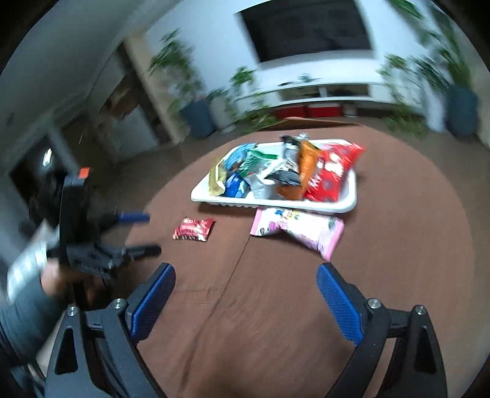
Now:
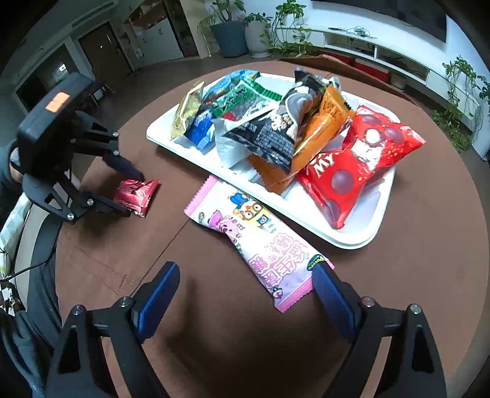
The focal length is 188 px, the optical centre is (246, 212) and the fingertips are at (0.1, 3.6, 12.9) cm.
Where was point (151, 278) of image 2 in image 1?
[236, 277]
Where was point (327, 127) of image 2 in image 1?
[310, 162]
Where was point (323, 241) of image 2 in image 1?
[331, 213]
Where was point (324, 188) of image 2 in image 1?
[320, 193]
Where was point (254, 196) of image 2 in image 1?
[288, 206]
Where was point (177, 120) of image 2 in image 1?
[214, 184]
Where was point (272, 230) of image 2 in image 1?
[303, 219]
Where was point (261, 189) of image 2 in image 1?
[291, 201]
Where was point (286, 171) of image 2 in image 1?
[300, 189]
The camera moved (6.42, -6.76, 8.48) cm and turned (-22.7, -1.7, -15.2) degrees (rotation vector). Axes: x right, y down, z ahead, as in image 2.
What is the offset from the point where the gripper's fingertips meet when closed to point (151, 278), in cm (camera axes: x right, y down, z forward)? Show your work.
In image 1: (236, 277)
Lens distortion: too large to triangulate
Depth ≈ 13.5 cm
Right of the camera ≈ -7.9 cm
Down from the camera ≈ 5.5 cm
From the fingertips = (right, down, depth) − fingertips = (-7.9, 5.5, 13.5) − (0.1, 3.6, 12.9) = (-8.0, 1.9, 0.6) cm
Would the fingertips close on that exact spot? no
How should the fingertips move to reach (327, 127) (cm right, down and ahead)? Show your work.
In image 1: (310, 162)
Lens distortion: too large to triangulate
Depth ≈ 12.4 cm
Right of the camera ≈ 6.3 cm
Down from the camera ≈ -6.5 cm
From the fingertips = (right, down, depth) − fingertips = (6.3, -6.5, 12.4) − (0.1, 3.6, 12.9) = (6.2, -10.1, -0.5) cm
Would the fingertips close on that exact spot? no
